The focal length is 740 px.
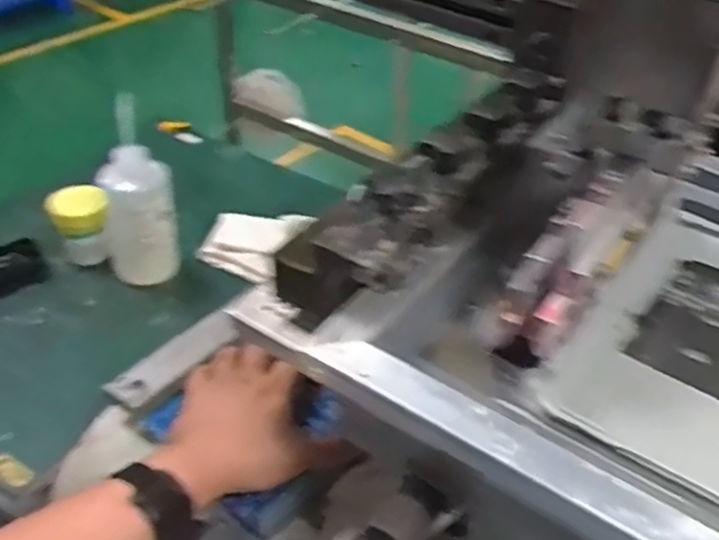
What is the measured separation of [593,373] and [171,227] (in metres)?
0.578

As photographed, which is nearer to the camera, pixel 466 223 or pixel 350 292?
pixel 350 292

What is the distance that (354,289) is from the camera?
49.7cm

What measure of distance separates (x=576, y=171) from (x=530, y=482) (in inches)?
7.95

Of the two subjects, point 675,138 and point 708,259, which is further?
point 708,259

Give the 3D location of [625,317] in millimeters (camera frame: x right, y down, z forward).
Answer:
(189, 34, 529)

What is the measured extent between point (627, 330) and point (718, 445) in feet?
0.339

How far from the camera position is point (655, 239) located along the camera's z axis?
23.09 inches

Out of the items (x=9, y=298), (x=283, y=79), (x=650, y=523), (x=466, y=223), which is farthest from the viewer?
(x=283, y=79)

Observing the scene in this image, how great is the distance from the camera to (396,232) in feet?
1.600

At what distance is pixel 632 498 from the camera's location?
0.393 m

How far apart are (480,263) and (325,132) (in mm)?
1570

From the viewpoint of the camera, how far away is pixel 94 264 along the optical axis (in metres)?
0.919

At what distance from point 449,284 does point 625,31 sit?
0.222m

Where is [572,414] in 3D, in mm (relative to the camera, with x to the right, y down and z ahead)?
(127, 86, 444)

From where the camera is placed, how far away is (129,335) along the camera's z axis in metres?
0.946

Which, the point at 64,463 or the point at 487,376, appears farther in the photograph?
the point at 64,463

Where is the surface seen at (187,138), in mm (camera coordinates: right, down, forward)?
(-285, -217, 1227)

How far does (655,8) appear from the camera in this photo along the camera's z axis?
0.379m

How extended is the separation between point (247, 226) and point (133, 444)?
0.365 metres

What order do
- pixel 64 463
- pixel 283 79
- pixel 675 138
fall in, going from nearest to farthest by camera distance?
pixel 675 138
pixel 64 463
pixel 283 79

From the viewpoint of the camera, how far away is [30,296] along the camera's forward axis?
0.888 meters

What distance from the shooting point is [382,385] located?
1.434 feet
